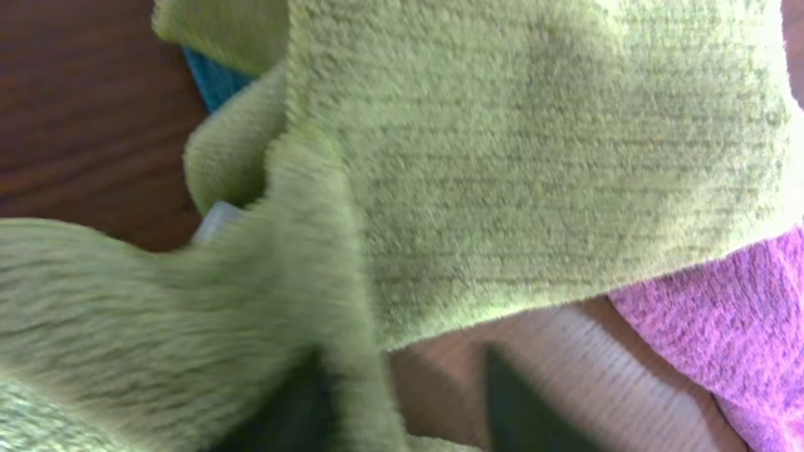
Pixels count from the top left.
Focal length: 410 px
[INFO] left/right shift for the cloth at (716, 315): 14.1 cm to the right
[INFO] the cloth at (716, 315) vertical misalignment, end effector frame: 4.1 cm down
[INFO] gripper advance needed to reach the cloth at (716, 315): 7.6 cm
